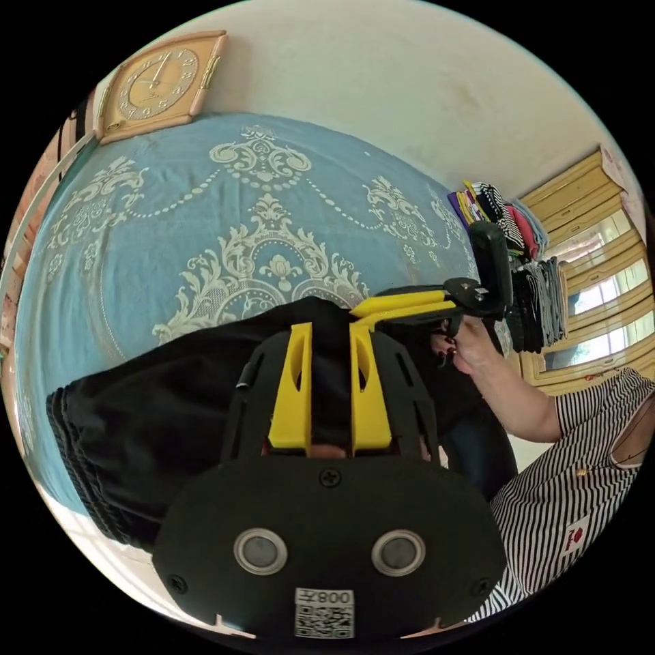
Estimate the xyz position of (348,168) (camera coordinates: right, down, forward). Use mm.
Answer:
(52, -472, 423)

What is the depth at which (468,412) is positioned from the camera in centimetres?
35.9

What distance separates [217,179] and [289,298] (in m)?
0.291

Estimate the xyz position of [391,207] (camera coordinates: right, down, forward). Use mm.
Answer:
(171, -362, 458)

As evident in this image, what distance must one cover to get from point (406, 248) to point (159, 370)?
53.2 cm

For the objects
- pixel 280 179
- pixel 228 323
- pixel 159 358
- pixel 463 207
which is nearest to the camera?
pixel 159 358

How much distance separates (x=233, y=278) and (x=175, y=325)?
10.3cm

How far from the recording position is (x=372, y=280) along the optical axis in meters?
0.352

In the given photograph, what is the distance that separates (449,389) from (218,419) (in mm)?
409

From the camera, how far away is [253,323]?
22.6 cm

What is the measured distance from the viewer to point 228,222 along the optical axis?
9.96 inches

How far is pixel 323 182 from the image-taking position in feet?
1.202

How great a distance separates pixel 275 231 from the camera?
0.286 m

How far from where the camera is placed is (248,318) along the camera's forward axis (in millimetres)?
228

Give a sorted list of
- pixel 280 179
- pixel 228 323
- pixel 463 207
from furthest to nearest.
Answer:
pixel 463 207, pixel 280 179, pixel 228 323

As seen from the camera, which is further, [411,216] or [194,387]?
[411,216]

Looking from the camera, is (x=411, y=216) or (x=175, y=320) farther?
(x=411, y=216)

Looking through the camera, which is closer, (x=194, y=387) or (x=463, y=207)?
(x=194, y=387)

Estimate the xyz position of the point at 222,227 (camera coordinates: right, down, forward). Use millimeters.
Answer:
(-171, -170, 248)

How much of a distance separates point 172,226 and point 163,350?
0.200 m

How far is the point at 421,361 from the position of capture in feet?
1.060

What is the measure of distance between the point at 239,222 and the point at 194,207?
92 mm

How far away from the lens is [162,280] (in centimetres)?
19.5
